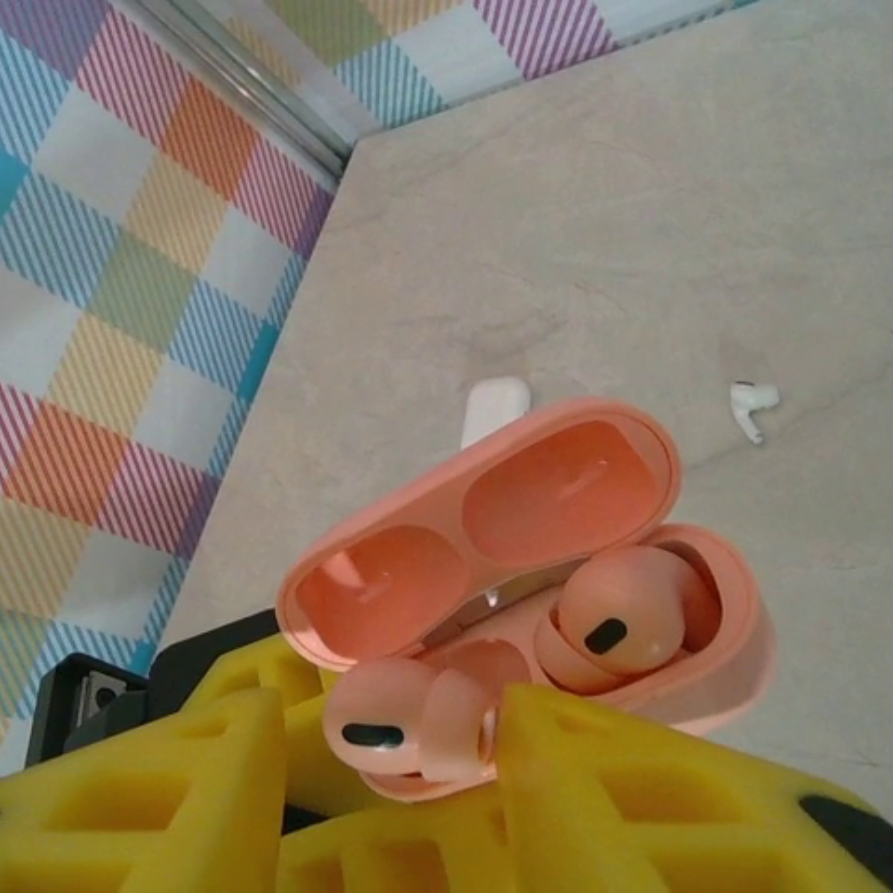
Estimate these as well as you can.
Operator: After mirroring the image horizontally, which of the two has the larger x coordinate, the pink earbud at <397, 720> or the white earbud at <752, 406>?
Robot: The pink earbud.
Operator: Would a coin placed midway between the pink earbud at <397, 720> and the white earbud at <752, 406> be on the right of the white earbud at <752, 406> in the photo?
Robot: No.
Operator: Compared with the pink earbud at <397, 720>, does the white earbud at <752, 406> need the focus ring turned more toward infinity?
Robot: Yes.
